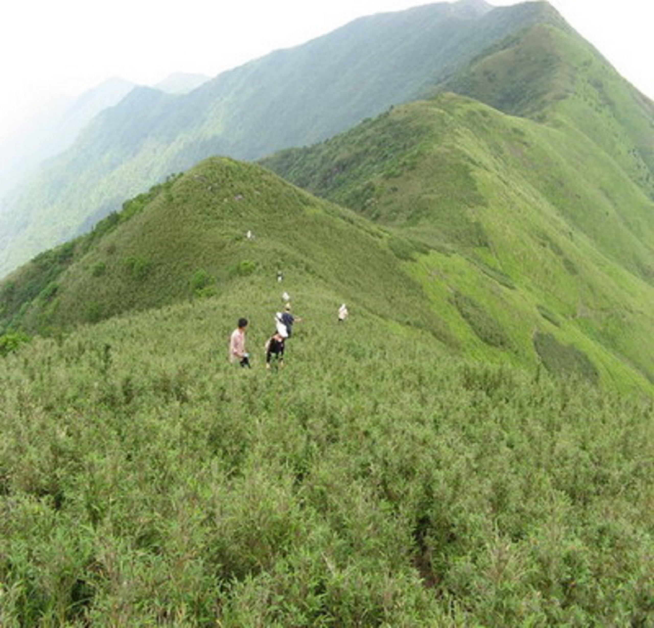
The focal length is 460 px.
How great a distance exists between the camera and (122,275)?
1715 inches

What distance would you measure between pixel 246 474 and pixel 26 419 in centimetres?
444

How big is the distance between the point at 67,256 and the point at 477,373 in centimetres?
6250

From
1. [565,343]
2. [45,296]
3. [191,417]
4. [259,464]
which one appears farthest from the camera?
[565,343]

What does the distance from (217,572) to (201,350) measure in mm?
12527

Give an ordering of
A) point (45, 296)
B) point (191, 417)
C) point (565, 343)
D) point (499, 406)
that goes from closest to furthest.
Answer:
1. point (191, 417)
2. point (499, 406)
3. point (45, 296)
4. point (565, 343)

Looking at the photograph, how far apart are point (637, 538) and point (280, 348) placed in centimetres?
1081

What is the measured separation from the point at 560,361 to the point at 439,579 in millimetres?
66531

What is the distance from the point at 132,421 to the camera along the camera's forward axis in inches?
358

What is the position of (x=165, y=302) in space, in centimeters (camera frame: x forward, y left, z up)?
(3803, 1327, 91)

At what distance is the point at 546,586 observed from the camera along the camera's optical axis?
571 cm

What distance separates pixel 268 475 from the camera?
23.7 feet

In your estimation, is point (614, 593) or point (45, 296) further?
point (45, 296)

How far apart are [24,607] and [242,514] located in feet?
7.50

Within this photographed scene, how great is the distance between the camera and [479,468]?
30.2 ft

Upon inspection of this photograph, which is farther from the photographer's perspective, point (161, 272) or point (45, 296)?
point (45, 296)

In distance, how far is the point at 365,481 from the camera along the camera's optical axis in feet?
25.7

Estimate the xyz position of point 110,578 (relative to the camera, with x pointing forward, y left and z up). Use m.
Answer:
(4.52, 2.11, -2.59)

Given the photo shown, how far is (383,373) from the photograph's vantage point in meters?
16.6

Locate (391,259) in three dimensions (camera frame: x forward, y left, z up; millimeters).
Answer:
(57156, -7959, 6698)

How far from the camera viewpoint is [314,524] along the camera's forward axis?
6012 millimetres

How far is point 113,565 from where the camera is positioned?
448cm

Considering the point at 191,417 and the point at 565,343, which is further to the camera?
the point at 565,343
